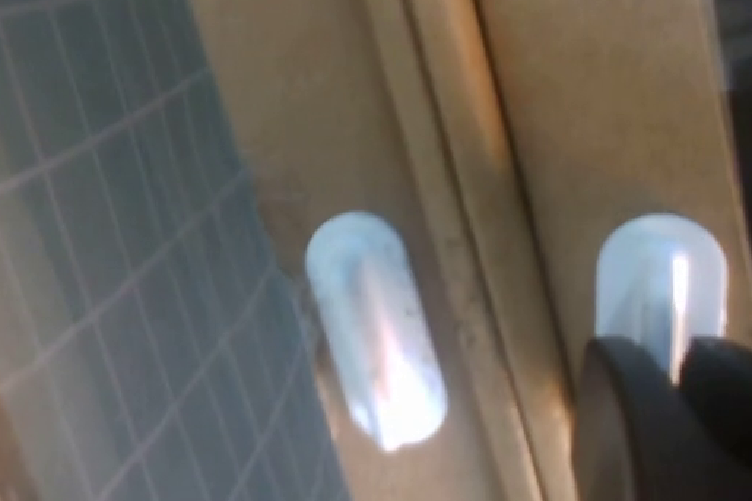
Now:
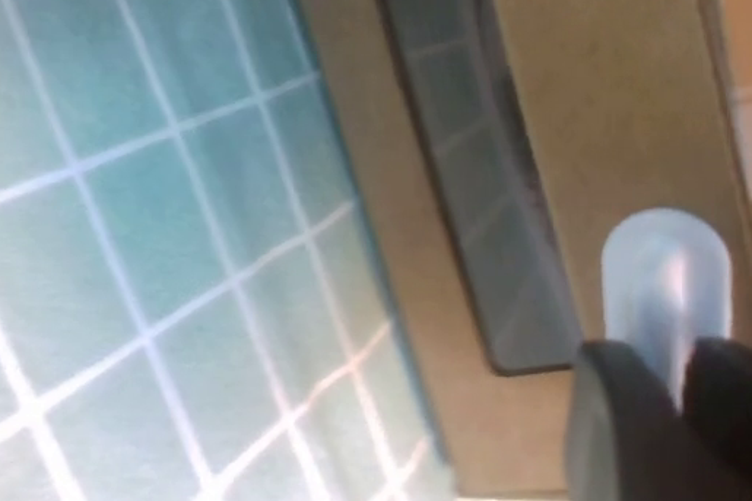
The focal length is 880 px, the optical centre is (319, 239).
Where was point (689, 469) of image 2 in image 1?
on the gripper
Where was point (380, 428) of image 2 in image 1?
out of view
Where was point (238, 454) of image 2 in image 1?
out of view
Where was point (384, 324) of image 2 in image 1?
out of view
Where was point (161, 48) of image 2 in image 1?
out of view
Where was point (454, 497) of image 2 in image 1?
out of view
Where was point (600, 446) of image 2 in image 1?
on the gripper
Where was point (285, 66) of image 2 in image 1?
out of view
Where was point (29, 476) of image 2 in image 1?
out of view
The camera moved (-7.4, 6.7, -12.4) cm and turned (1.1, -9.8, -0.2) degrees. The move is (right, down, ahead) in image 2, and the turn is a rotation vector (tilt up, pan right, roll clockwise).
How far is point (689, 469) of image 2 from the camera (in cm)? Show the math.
Match in image 1: it moves with the camera, so can't triangulate
Depth ≈ 8.2 cm
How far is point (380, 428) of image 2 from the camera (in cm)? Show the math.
Match in image 1: out of view, so can't triangulate
Depth ≈ 32.5 cm
